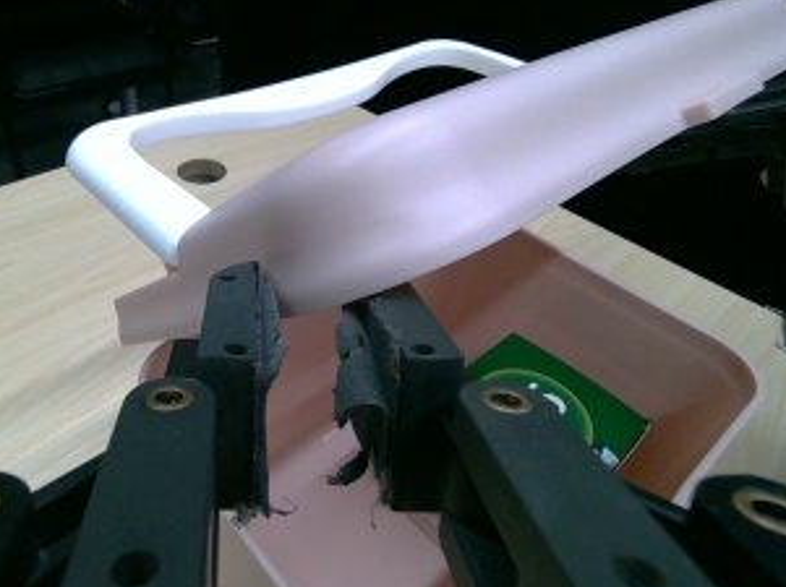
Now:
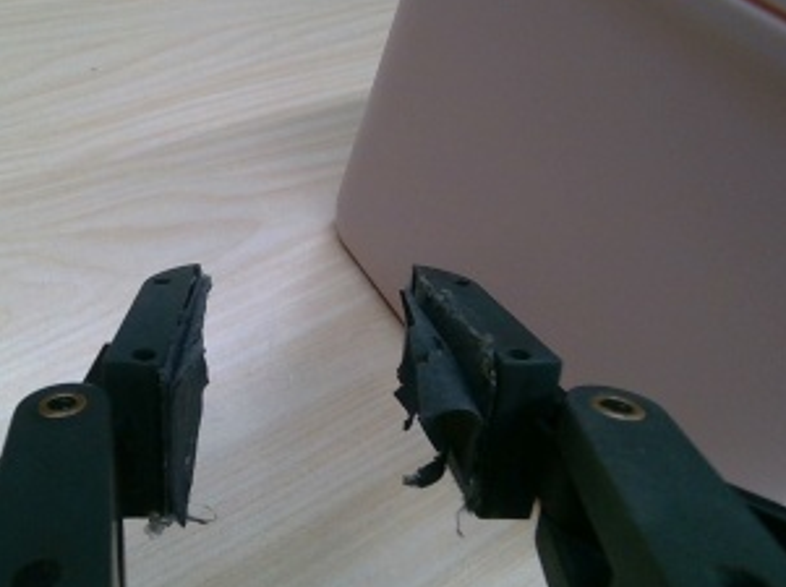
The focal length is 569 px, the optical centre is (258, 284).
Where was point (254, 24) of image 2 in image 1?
[112, 330]
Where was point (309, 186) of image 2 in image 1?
hidden
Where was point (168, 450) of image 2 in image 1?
on the gripper
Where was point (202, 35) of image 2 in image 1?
[69, 353]
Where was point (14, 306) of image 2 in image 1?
out of view
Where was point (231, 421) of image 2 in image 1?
out of view
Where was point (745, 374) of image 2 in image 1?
out of view
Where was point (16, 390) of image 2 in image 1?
out of view
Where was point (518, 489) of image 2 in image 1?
on the gripper
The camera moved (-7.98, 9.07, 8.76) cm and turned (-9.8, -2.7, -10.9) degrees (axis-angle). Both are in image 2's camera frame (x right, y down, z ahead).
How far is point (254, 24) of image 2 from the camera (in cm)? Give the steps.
Same point in image 1: (112, 330)
Lens distortion: small
Corrected for the turn = (112, 330) rotated by (9.8, 2.7, 10.9) degrees = (143, 207)
Parallax in y = 207 − 24 = 183 px
Pixels from centre = 207 − 284 = -77 px
Depth = (focal length × move down − pixels from centre × move ahead) ÷ parallax = (569 × 9.07 − (-77) × 8.76) ÷ 183 = (5160.83 − (-674.52)) ÷ 183 = 5835.35 ÷ 183 = 31.9 cm
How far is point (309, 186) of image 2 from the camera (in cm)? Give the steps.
Same point in image 1: hidden, so can't triangulate
Depth by eye ≈ 24.0 cm
